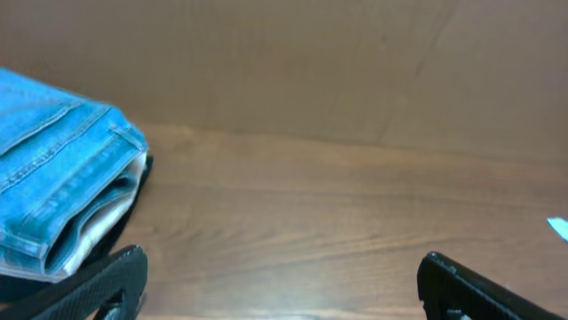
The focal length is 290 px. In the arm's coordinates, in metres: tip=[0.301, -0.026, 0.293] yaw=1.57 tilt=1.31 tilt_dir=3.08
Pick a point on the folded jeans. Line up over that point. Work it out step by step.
Folded jeans: at (53, 178)
Where the gripper would land: below the picture
Offset right in the picture ≈ -0.214 m
Offset up in the picture ≈ 0.168 m
Picture right, in the arm's axes = (cos(yaw), sin(yaw)) = (cos(1.57), sin(1.57)) = (0.001, 1.000)
Picture up, in the arm's axes = (-sin(yaw), cos(yaw)) = (-1.000, 0.001)
Move = offset right * picture right + offset up * picture up = -0.214 * (0.001, 1.000) + 0.168 * (-1.000, 0.001) = (-0.168, -0.214) m
New position = tip + move = (0.301, -0.026) + (-0.168, -0.214) = (0.133, -0.240) m
Length of the move = sqrt((-0.168)^2 + (-0.214)^2) = 0.272 m
Already lined up (within 0.02 m)? 0.272 >= 0.02, so no
